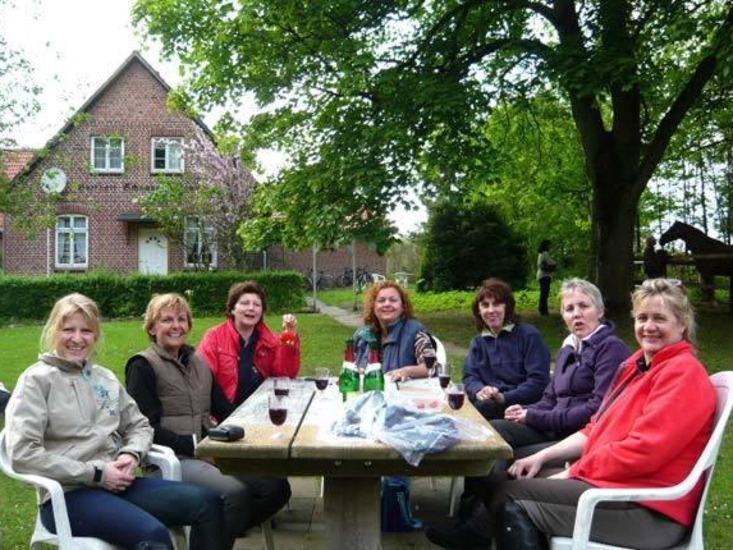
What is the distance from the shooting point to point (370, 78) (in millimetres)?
12211

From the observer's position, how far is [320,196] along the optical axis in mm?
12322

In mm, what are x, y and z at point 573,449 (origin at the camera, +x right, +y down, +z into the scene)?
(1026, 864, 3839)

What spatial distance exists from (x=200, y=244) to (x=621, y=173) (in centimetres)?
1567

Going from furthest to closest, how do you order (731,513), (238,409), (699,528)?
(731,513)
(238,409)
(699,528)

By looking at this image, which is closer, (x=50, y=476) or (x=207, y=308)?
(x=50, y=476)

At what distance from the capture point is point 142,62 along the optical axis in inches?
1106

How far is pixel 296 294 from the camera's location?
22255 millimetres

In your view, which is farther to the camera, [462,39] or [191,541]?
[462,39]

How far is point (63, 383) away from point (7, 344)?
1311 cm

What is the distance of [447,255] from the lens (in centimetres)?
2484

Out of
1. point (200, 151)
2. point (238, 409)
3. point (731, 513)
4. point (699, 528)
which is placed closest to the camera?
point (699, 528)

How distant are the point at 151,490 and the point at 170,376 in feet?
2.90

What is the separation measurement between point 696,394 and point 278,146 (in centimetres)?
1226

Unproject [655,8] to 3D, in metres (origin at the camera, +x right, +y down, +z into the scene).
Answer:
(4.75, -4.38, 12.74)

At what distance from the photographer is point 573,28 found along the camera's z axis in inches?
567

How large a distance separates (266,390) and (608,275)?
1179 cm

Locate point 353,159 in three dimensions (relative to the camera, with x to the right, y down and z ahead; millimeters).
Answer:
(-192, -1738, 11657)

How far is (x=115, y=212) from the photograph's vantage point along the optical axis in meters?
28.4

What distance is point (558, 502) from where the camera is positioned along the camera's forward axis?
316 centimetres

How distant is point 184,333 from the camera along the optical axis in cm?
434

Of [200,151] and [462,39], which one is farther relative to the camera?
[200,151]

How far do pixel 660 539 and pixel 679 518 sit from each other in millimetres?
114
